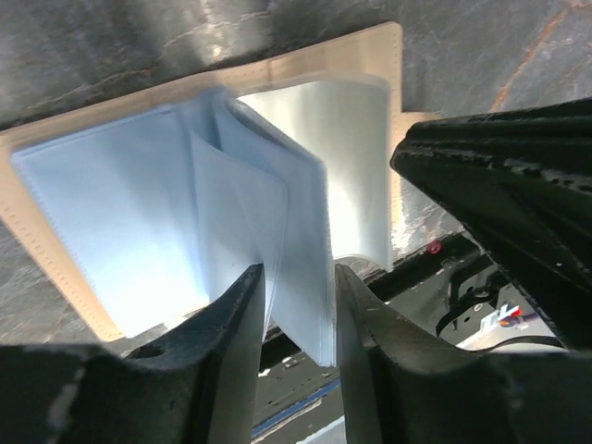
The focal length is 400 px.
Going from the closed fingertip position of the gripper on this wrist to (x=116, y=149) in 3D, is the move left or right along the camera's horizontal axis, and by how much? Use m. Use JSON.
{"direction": "left", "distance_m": 0.063}

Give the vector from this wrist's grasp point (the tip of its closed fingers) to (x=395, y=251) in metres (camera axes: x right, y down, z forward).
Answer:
(0.060, -0.001, 0.094)

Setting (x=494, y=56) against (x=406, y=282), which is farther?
(x=406, y=282)

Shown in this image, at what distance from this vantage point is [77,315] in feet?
0.572

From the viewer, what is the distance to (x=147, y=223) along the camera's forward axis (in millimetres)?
159

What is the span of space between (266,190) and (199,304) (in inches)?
3.61

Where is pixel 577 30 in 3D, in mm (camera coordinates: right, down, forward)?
(146, -100, 203)

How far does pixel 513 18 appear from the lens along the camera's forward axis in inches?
7.18

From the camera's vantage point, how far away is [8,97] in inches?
4.76

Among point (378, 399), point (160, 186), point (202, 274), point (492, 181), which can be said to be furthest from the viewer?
point (202, 274)

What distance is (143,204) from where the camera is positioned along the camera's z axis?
6.05 inches

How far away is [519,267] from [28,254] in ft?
0.551

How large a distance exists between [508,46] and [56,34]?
189mm

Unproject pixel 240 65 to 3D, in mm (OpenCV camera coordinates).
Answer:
(-20, -56, 143)

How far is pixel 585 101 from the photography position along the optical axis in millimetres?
90

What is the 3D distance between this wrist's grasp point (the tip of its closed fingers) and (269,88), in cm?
7.0

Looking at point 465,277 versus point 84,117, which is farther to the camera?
point 465,277

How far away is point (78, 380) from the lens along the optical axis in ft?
0.108

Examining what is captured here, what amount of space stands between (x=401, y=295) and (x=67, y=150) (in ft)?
0.715

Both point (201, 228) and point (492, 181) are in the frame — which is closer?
point (492, 181)

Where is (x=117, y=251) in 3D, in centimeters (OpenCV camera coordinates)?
(-7.1, 1.2, 16.0)

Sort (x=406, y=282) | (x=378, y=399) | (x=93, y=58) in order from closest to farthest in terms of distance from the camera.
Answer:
1. (x=378, y=399)
2. (x=93, y=58)
3. (x=406, y=282)

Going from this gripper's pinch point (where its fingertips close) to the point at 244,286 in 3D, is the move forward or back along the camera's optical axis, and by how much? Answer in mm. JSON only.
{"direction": "back", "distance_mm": 31}

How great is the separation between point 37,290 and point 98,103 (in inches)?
3.22

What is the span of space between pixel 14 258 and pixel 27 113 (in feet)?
0.186

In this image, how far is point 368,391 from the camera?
75 mm

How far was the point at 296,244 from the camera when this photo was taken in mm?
128
